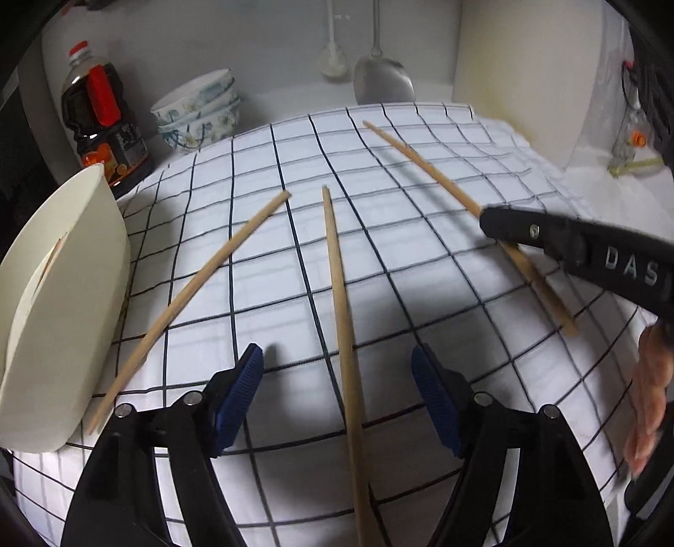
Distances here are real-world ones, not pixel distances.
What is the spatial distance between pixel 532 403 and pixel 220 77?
15.77 inches

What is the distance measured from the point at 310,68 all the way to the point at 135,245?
35.5 centimetres

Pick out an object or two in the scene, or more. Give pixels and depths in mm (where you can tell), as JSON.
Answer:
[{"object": "metal spatula", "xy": [381, 75], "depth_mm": 265}, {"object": "dark sauce bottle", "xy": [100, 122]}, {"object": "cream bowl", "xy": [63, 294]}, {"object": "checked cloth", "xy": [402, 184], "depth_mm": 206}, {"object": "white brush", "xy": [332, 58]}]

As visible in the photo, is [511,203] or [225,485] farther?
[511,203]

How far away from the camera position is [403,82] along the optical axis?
28.0cm

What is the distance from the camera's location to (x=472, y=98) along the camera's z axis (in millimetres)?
338

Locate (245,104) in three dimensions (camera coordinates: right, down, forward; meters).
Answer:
(-0.145, -0.279, 0.317)

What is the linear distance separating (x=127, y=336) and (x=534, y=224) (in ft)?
0.799

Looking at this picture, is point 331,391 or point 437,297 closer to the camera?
point 331,391

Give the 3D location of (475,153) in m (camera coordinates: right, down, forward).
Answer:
(0.159, -0.148, 0.242)

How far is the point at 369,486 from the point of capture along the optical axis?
3.41 inches

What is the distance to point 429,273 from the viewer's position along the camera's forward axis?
0.151 meters

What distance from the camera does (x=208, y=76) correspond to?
238mm

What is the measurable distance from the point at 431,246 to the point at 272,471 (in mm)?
160

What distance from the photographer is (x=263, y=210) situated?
0.191 meters

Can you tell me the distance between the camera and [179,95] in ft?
0.755

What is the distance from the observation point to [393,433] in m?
0.101

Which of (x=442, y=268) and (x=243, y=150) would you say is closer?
(x=442, y=268)
